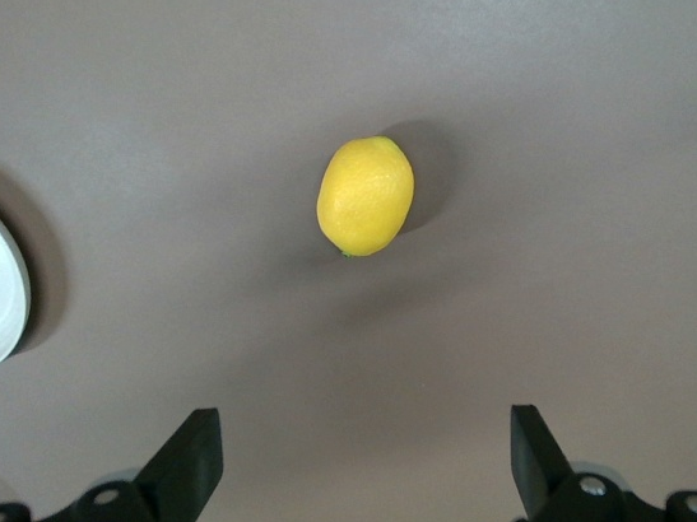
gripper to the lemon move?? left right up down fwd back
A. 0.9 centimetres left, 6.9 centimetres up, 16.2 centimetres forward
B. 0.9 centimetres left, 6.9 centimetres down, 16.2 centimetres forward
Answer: A.
